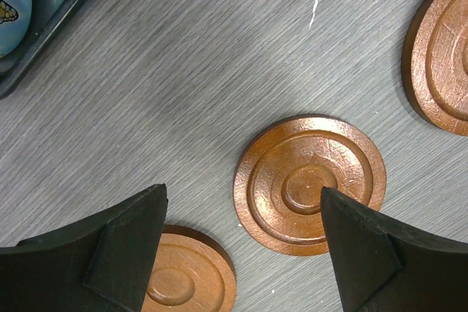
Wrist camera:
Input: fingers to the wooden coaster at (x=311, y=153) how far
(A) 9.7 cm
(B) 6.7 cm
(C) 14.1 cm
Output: (B)
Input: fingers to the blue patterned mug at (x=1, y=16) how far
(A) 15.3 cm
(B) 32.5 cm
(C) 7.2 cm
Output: (A)
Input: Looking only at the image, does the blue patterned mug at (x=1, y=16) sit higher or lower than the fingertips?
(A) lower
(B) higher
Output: (B)
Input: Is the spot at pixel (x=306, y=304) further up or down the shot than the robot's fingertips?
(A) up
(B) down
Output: (B)
